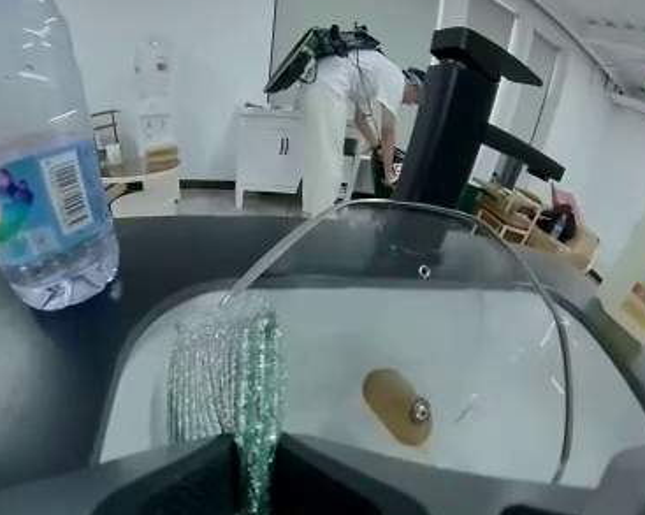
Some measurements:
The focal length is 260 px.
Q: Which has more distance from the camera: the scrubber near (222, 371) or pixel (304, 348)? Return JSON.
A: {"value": "pixel (304, 348)"}
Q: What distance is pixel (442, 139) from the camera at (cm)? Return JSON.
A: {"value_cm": 19.8}
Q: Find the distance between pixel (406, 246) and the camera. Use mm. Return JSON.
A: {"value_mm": 235}
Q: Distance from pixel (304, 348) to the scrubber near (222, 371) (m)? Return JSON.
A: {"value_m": 0.111}
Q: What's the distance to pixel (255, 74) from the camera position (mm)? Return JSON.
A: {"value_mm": 2083}
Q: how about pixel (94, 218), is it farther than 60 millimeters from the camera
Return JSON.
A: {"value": true}
